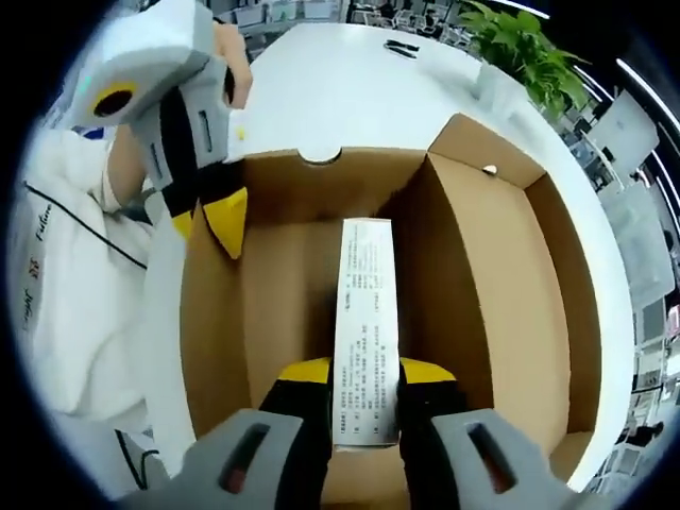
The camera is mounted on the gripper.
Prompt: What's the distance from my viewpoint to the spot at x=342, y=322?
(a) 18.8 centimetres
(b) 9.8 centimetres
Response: b

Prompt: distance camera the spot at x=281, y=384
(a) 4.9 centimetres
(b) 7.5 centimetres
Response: b

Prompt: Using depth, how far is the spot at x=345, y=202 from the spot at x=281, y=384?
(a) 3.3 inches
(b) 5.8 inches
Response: b

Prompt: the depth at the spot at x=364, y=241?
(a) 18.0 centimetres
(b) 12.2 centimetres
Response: b

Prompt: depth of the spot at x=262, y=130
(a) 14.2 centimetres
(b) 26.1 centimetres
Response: b

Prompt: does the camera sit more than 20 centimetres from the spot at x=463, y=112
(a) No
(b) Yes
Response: b

